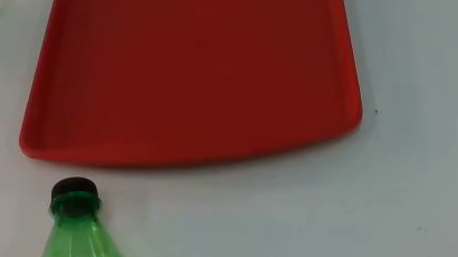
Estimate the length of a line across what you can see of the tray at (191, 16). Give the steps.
Actual size ~ 26.0 cm
Edges: (44, 39), (343, 0)
Size in the image = sqrt((343 - 44)**2 + (39 - 0)**2) = 302 px
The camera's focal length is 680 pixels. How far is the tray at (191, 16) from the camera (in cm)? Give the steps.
Distance = focal length * actual size / size in the image = 680 * 26.0 / 302 = 58.5 cm
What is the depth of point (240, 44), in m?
0.589
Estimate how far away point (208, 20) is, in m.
0.611
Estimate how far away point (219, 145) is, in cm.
50.0
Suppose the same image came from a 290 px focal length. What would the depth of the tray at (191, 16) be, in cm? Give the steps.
Distance = focal length * actual size / size in the image = 290 * 26.0 / 302 = 25.0 cm
